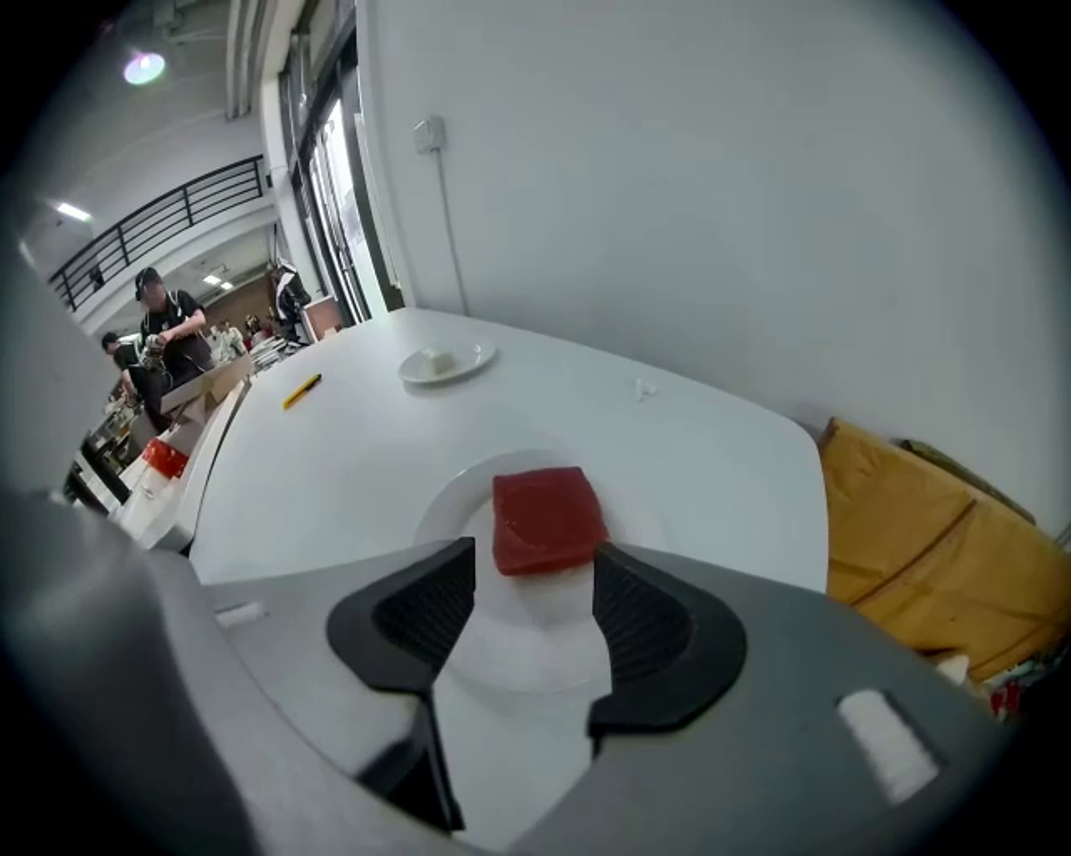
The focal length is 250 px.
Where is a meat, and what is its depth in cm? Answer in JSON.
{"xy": [544, 519], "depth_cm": 13.4}
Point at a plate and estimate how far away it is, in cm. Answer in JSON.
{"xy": [447, 504], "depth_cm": 17.1}
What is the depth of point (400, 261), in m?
0.769
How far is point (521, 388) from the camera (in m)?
0.286
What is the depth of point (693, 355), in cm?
37.0
